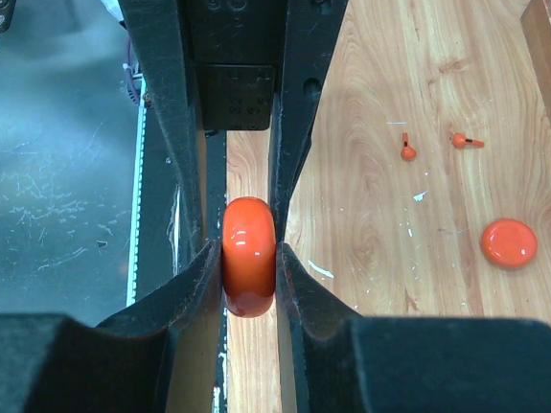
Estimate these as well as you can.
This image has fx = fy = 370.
Input: Is the spot at pixel x=469, y=280 nearer to the point the photo was taken from than the spot at pixel x=352, y=311?
Output: no
Input: Seen from the camera, which is farther off, the spot at pixel x=530, y=94 or the spot at pixel x=134, y=34? Reply in plain English.
Output: Depth comparison of the spot at pixel x=530, y=94 and the spot at pixel x=134, y=34: the farther is the spot at pixel x=530, y=94.
Input: Under 200 millimetres from the camera, the spot at pixel x=521, y=183?
Output: no
Input: How much distance separates the camera from the spot at pixel x=426, y=271? Reply in plain English.
Output: The depth of the spot at pixel x=426, y=271 is 400 millimetres.
Input: Is the spot at pixel x=548, y=48 at less than 1000 millimetres from the camera?
Output: yes
